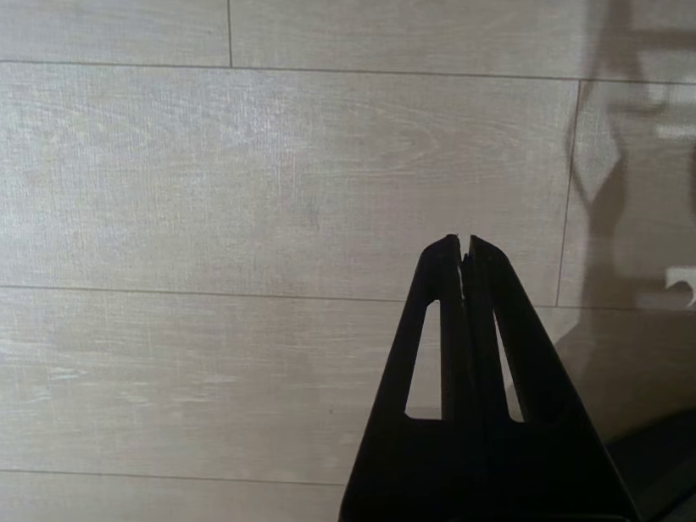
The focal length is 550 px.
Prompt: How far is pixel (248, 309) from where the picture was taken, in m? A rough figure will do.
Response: 0.52 m.

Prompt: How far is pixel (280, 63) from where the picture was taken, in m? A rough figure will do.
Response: 0.47 m.

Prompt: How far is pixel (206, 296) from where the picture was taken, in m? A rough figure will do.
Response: 0.52 m.

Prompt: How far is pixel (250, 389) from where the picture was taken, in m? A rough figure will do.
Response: 0.54 m.

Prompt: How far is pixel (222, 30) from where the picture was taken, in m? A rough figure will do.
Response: 0.47 m.

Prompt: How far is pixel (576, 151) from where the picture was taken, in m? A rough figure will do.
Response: 0.45 m.

